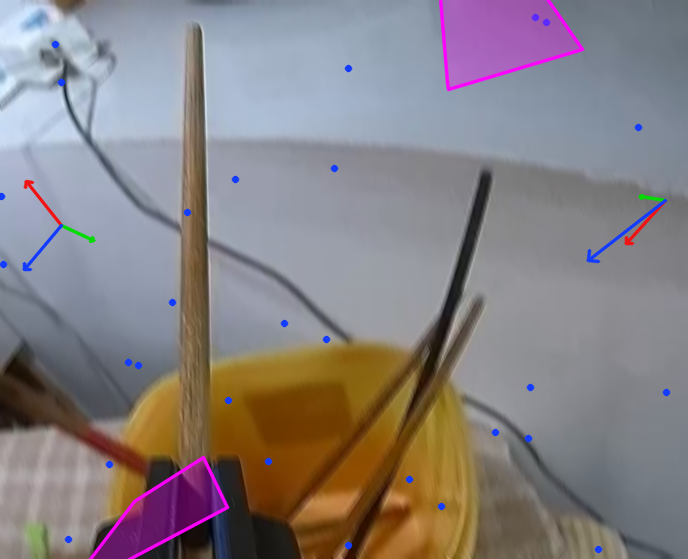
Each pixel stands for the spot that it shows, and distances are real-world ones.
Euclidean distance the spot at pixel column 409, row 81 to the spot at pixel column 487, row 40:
3 in
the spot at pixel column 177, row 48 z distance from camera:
15 in
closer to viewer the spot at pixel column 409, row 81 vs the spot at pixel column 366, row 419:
the spot at pixel column 366, row 419
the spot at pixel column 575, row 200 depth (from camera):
9 in
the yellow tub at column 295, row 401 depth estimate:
10 in
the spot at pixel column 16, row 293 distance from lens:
20 in
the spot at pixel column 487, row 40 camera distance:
12 in
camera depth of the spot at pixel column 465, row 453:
8 in
